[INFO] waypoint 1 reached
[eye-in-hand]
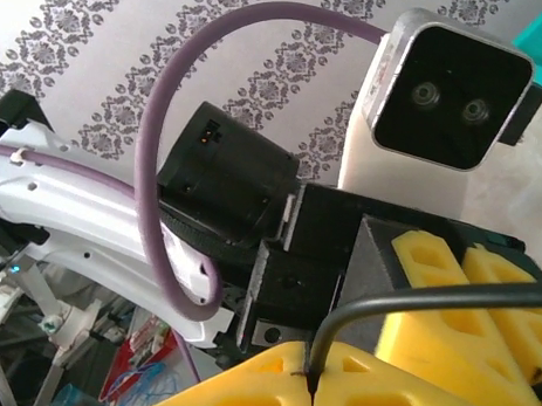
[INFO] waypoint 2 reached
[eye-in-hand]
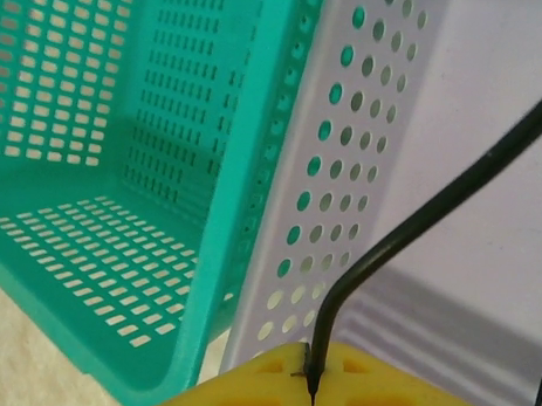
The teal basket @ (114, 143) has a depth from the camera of 37.5 centimetres.
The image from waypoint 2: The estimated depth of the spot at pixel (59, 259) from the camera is 27.7 centimetres.
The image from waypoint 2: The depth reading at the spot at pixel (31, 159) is 34.7 centimetres.
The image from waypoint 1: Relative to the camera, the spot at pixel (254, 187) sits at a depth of 21.9 centimetres.
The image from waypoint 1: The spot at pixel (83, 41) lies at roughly 66.5 centimetres from the camera.
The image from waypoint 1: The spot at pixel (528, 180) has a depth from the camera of 47.0 centimetres.
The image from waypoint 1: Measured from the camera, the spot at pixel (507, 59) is 13.1 centimetres away.
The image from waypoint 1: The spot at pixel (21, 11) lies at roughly 64.3 centimetres from the camera.
